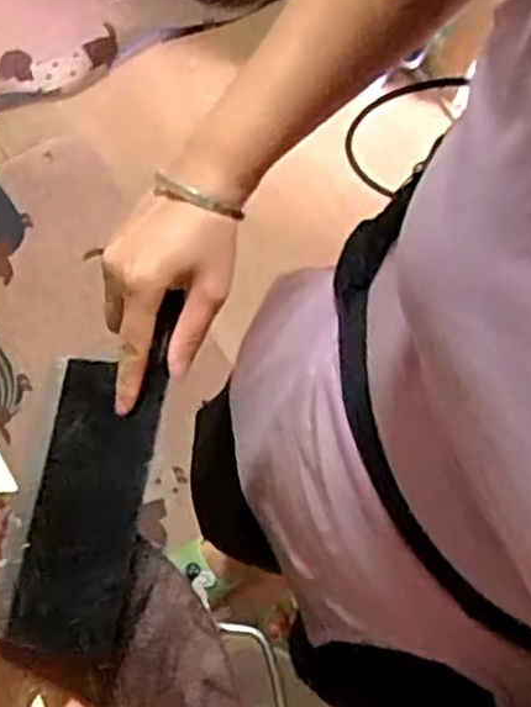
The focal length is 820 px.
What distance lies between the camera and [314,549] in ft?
1.622

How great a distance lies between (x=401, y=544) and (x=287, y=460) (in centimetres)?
9.6

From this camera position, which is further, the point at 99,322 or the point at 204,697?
the point at 99,322

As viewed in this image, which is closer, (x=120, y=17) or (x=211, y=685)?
(x=211, y=685)

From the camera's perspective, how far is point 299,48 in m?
0.510

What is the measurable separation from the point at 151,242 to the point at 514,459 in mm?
257

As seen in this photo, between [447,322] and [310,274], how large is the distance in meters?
0.293

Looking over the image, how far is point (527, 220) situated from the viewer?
0.310m

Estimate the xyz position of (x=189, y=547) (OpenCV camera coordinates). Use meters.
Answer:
(-0.126, 0.319, 1.311)

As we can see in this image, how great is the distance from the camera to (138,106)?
1626 millimetres

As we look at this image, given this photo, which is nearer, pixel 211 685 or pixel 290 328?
pixel 211 685

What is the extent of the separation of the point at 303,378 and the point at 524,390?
0.744ft

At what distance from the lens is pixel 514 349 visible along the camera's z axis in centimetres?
31.2

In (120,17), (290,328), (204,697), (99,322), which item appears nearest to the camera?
(204,697)

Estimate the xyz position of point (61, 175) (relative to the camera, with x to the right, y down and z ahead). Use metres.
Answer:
(-0.393, -0.332, 1.571)

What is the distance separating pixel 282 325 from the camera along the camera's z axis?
1.980ft

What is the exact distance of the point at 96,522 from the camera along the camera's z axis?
0.508 meters

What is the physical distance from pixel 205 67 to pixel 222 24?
97 mm

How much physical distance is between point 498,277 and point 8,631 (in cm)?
36.9

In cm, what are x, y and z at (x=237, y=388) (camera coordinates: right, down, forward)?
(-2.4, 3.0, 65.7)

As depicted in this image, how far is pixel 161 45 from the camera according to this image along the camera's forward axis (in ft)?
5.416

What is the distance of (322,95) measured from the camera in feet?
1.687

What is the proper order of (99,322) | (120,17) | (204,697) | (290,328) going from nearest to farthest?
(204,697)
(290,328)
(99,322)
(120,17)
